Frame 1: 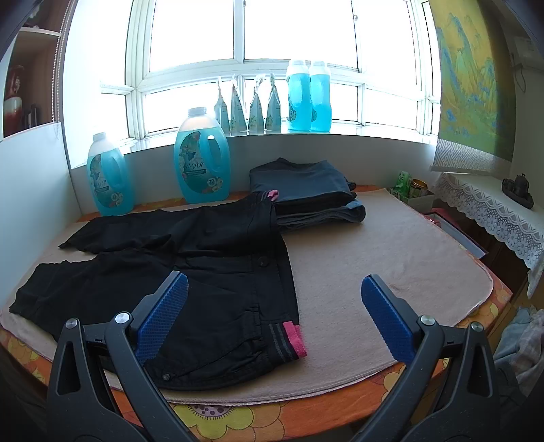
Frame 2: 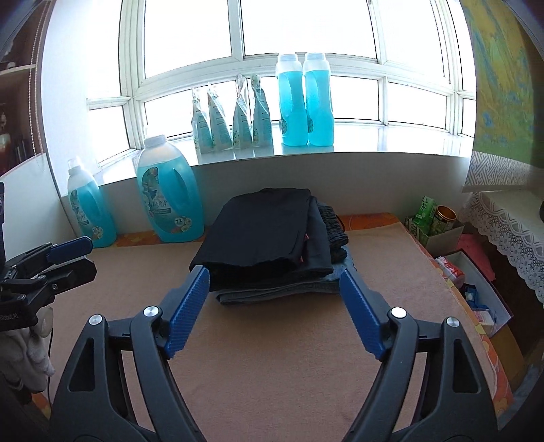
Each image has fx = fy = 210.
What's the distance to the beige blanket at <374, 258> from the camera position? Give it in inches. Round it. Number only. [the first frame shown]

15

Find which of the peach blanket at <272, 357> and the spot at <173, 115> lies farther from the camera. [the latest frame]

spot at <173, 115>

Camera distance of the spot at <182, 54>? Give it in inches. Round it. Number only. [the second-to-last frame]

39

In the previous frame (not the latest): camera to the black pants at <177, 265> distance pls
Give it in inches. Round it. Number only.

14

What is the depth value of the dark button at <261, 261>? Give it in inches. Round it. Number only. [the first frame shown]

14

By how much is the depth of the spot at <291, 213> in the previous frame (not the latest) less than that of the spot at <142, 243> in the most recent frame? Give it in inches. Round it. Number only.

4

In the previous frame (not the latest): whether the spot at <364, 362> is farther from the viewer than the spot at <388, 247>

No.

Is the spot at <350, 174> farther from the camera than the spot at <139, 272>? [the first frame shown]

Yes.

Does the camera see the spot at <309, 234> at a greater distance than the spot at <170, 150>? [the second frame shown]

No.

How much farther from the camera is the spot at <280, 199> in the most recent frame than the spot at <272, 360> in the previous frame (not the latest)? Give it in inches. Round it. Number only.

11

